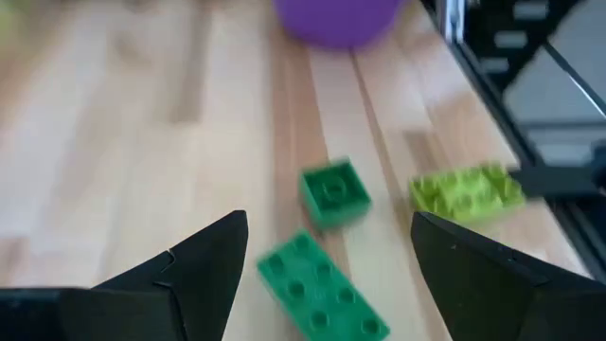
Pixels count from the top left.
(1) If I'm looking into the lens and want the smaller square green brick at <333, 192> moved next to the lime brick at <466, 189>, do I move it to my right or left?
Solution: Left.
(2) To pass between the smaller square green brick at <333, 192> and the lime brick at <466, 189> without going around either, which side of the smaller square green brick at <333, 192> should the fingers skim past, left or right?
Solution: Right.
